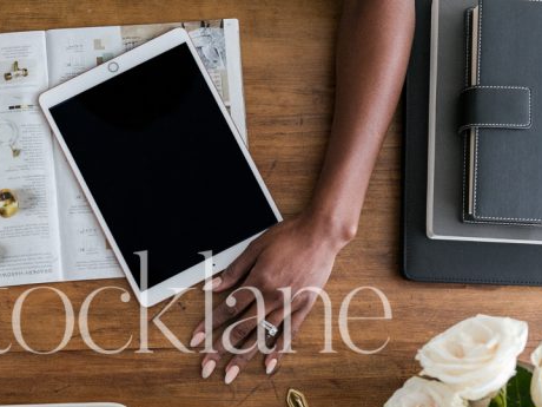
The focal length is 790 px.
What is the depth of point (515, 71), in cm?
82.5
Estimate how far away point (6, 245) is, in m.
0.860
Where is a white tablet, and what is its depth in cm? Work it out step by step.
Pixel: (162, 165)
Edges: (114, 59), (211, 271)
Size in pixels = √((211 − 114)² + (271 − 59)²) = 233 px
Real size ≈ 25.3 cm
Depth = focal length × real size ÷ size in pixels = 790 × 25.3 ÷ 233 = 85.8 cm
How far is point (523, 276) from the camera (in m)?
0.859
